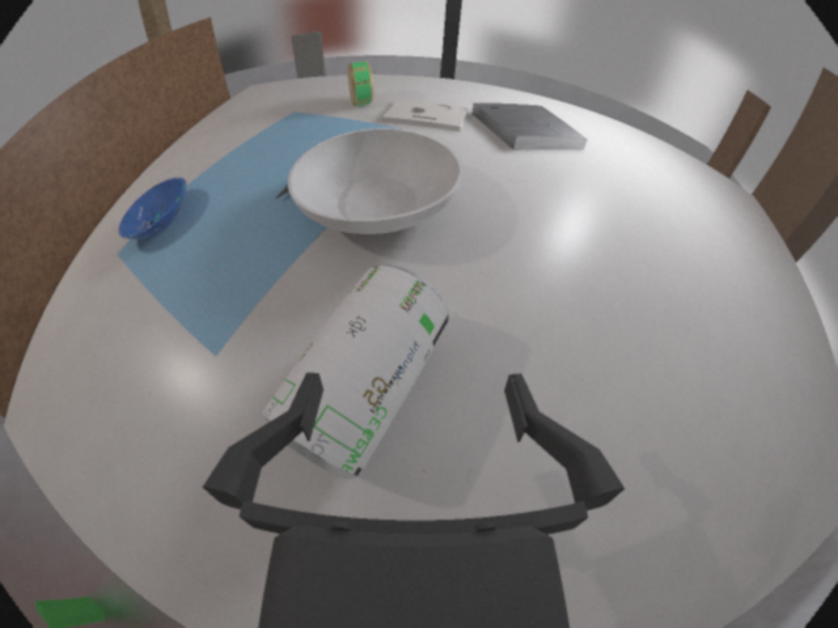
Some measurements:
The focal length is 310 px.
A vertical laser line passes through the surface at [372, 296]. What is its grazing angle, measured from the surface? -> 76°
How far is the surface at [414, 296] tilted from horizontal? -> 23°
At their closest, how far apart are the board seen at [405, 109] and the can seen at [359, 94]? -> 0.038 metres
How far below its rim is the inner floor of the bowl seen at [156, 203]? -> 0.028 metres
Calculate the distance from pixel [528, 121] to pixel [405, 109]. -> 0.204 metres
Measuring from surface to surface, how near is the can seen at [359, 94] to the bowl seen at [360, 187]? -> 0.186 metres
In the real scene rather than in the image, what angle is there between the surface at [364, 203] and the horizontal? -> 0°
